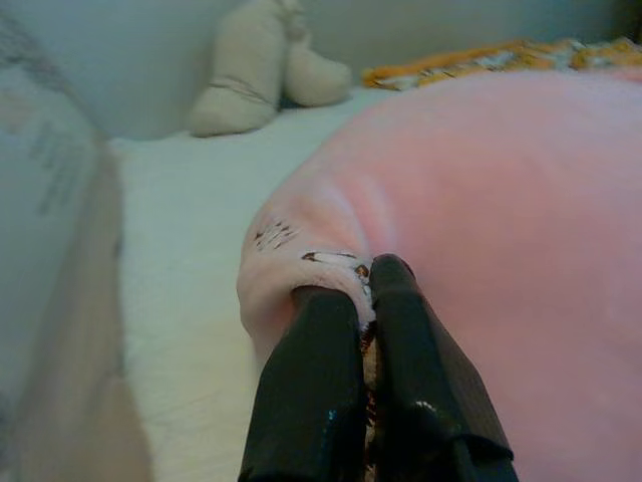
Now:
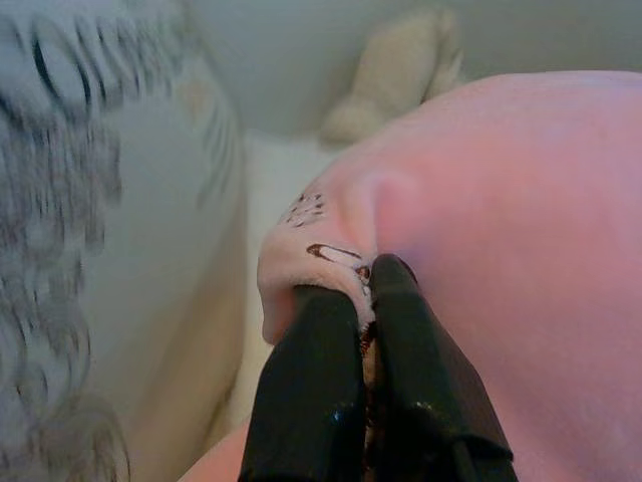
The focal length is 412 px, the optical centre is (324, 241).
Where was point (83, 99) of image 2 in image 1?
out of view
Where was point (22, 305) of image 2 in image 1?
out of view
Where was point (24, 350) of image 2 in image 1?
out of view
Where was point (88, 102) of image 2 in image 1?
out of view
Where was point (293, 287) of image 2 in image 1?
on the gripper
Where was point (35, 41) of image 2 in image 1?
out of view
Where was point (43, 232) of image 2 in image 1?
out of view
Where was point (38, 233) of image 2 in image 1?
out of view
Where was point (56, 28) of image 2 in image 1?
out of view
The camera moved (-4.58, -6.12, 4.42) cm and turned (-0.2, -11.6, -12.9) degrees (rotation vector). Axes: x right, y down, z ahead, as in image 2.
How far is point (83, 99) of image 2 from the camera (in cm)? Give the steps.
Match in image 1: out of view, so can't triangulate
Depth by eye ≈ 29.8 cm
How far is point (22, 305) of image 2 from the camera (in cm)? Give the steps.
Match in image 1: out of view, so can't triangulate
Depth by eye ≈ 18.5 cm
